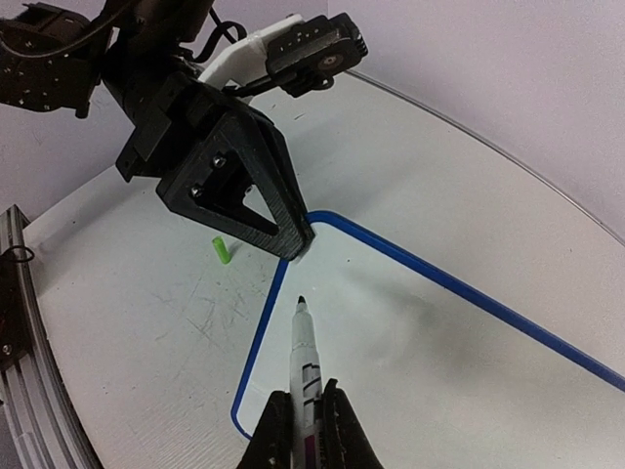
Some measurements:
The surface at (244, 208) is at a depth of 8 in.
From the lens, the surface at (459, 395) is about 6 in away.
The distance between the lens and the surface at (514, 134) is 19 in.
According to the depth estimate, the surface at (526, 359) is 5 in from the camera.
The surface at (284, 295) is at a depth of 8 in.
